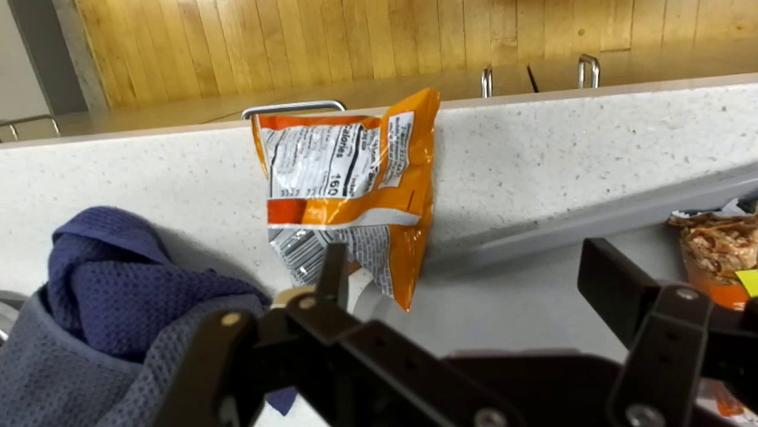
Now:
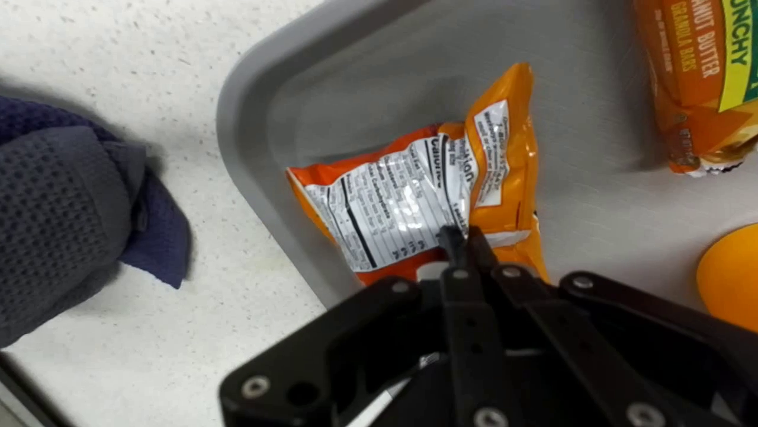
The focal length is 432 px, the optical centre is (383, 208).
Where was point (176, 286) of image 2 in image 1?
[283, 412]
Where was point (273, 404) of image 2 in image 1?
on the gripper
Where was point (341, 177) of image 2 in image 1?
moved
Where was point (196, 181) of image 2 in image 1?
hidden
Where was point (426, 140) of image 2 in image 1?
moved
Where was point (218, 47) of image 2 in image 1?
hidden
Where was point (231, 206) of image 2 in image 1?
hidden
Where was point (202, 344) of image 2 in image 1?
out of view
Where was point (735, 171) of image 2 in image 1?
out of view
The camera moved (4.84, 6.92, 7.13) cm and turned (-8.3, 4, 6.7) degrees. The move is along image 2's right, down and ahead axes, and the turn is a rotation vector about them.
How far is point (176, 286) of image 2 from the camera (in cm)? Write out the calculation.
In image 1: (283, 412)
Lens distortion: small
Corrected for the turn = (283, 412) rotated by (8.3, -4, -6.7) degrees = (278, 354)
Parallax in x = 278 - 176 = 102 px
Pixels from centre = 278 - 383 = -105 px
Depth = (focal length * move right - pixels from centre * move ahead) / parallax = (432 * 4.84 - (-105) * 7.13) / 102 = (2090.88 - (-748.65)) / 102 = 2839.53 / 102 = 27.8 cm
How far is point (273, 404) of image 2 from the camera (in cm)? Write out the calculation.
In image 1: it moves with the camera, so can't triangulate
Estimated depth ≈ 8.0 cm
